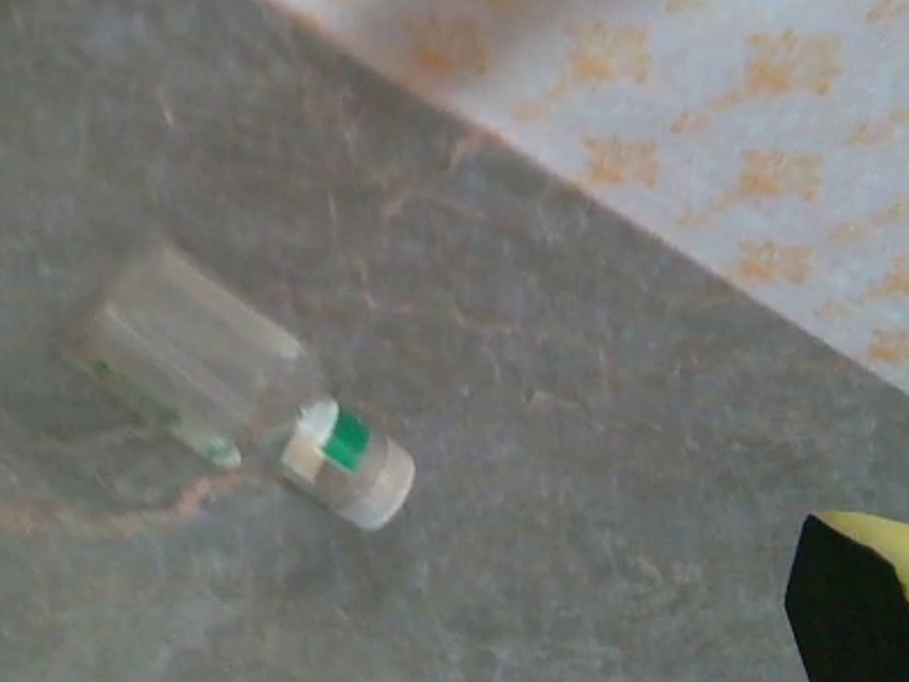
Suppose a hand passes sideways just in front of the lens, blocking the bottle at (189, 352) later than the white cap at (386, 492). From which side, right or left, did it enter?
right
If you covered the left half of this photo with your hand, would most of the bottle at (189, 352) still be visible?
no
